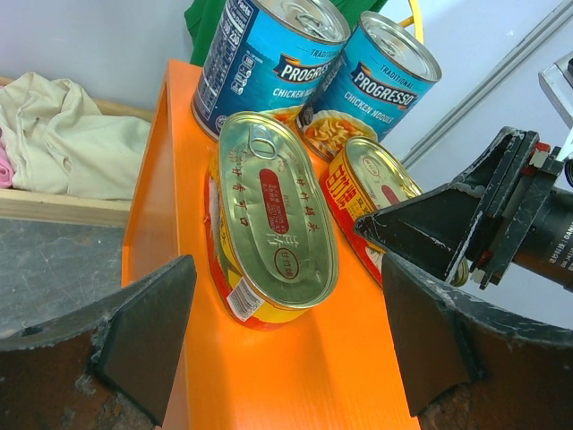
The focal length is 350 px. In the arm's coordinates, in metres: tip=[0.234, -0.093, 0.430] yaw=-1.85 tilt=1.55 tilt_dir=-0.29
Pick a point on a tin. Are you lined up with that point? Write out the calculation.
Tin: pixel (271, 245)
Spot straight below the gripper: (251, 296)
Offset right in the picture ≈ 0.009 m
Offset up in the picture ≈ 0.031 m
Picture right, in the arm's axes = (cos(yaw), sin(yaw)) = (cos(-1.85), sin(-1.85)) = (-0.276, -0.961)
Picture up, in the arm's axes = (-sin(yaw), cos(yaw)) = (0.961, -0.276)
Move = offset right · picture right + offset up · picture up = 0.009 · (-0.276, -0.961) + 0.031 · (0.961, -0.276) = (0.027, -0.017) m
New position = tip + move = (0.234, -0.093) + (0.027, -0.017) = (0.261, -0.110) m
Distance to move = √(0.027² + (-0.017)²) = 0.032 m
Lined up (within 0.02 m)? 0.032 ≥ 0.02, so no
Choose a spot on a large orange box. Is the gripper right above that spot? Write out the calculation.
Large orange box: pixel (320, 372)
Spot straight below the gripper: (251, 296)
Offset right in the picture ≈ 0.061 m
Offset up in the picture ≈ -0.022 m
Picture right, in the arm's axes = (cos(yaw), sin(yaw)) = (cos(-1.85), sin(-1.85)) = (-0.276, -0.961)
Picture up, in the arm's axes = (-sin(yaw), cos(yaw)) = (0.961, -0.276)
Move = offset right · picture right + offset up · picture up = 0.061 · (-0.276, -0.961) + (-0.022) · (0.961, -0.276) = (-0.038, -0.053) m
New position = tip + move = (0.234, -0.093) + (-0.038, -0.053) = (0.196, -0.146) m
Distance to move = √((-0.038)² + (-0.053)²) = 0.065 m
Lined up (within 0.02 m)? 0.065 ≥ 0.02, so no
